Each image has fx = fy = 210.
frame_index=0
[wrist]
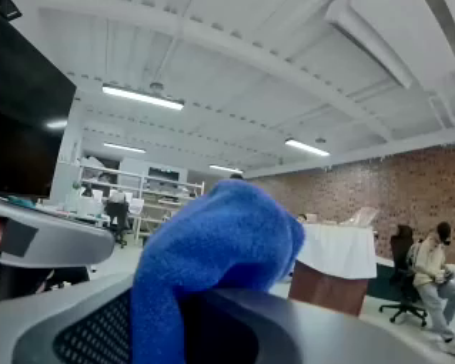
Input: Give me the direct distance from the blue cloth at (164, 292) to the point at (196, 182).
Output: That's roughly 552 cm.
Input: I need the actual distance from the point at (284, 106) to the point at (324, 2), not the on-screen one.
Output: 203 cm
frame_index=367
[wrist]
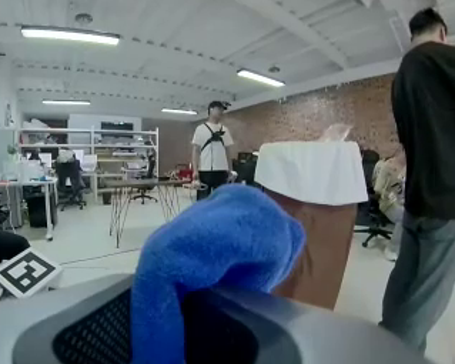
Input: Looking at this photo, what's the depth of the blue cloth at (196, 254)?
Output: 8 cm or so.
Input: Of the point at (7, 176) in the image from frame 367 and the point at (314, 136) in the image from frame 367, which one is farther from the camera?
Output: The farther one is the point at (314, 136) in the image from frame 367.
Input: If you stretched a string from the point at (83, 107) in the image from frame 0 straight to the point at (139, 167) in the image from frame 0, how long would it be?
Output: About 196 cm.
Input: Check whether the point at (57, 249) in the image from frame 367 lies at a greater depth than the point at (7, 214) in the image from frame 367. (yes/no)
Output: yes
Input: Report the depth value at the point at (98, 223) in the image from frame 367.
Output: The depth is 291 cm.
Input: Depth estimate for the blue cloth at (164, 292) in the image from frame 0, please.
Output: About 7 cm from the camera.
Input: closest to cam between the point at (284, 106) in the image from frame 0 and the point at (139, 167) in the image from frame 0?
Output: the point at (284, 106) in the image from frame 0
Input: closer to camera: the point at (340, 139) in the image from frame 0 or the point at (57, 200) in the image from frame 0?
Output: Closer: the point at (57, 200) in the image from frame 0
